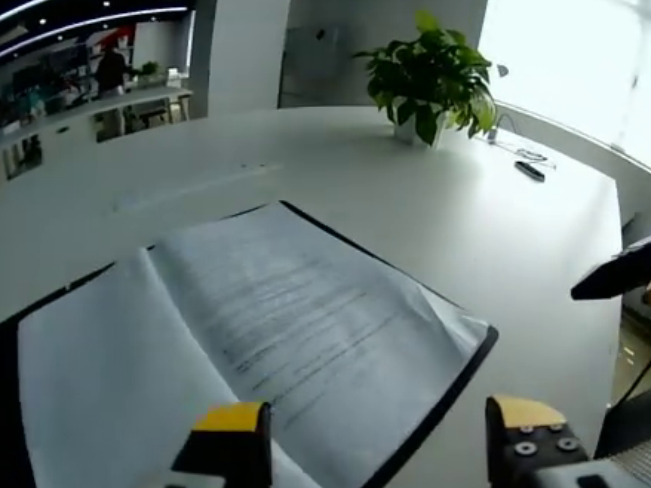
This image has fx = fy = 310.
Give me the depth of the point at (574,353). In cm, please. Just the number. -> 21.2
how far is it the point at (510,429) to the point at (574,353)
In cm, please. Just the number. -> 23.4
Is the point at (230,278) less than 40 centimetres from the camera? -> Yes
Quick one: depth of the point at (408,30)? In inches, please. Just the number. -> 88.8
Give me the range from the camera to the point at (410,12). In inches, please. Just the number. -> 85.7
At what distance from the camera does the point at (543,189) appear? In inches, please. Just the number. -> 24.9
